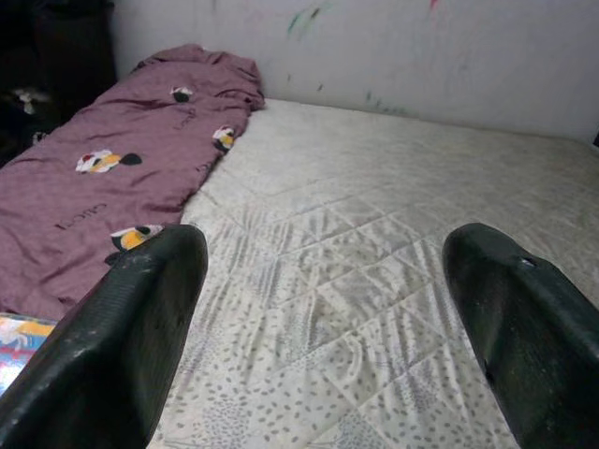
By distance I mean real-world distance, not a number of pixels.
<question>Distance from the point at (400, 245) to the point at (199, 414)?</question>
<answer>roughly 47.6 centimeters</answer>
<question>the depth at the point at (400, 245)?</question>
<answer>About 75.3 centimeters.</answer>
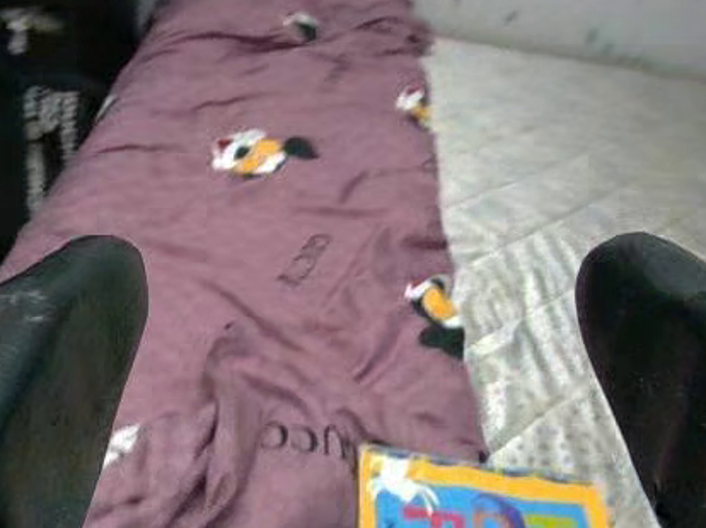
<question>Distance from the point at (578, 486) to the point at (196, 162)?</question>
<answer>roughly 53.7 centimeters</answer>
<question>the depth at the point at (196, 162)?</question>
<answer>About 81.3 centimeters.</answer>
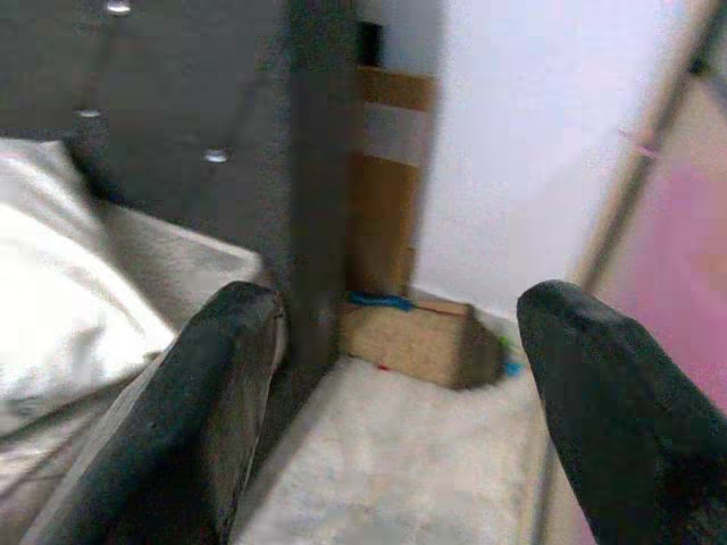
<question>Distance from the point at (616, 232) to the point at (57, 148)?</question>
<answer>roughly 98.3 centimeters</answer>
<question>the depth at the point at (18, 338)?</question>
<answer>About 42.5 centimeters.</answer>
